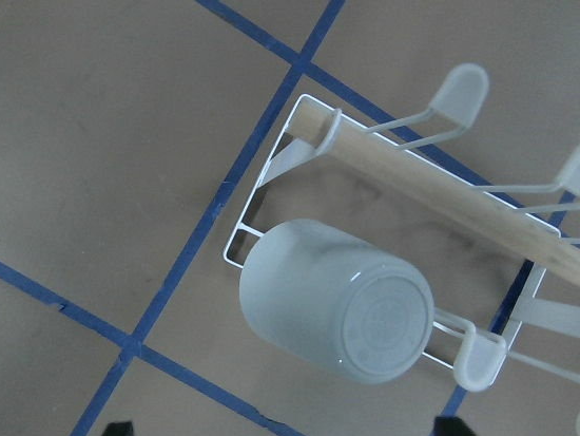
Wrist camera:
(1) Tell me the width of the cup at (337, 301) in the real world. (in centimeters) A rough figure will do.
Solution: 6 cm
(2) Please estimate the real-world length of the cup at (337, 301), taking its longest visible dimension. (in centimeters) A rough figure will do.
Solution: 10 cm
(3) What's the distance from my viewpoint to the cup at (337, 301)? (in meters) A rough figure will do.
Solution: 0.20 m
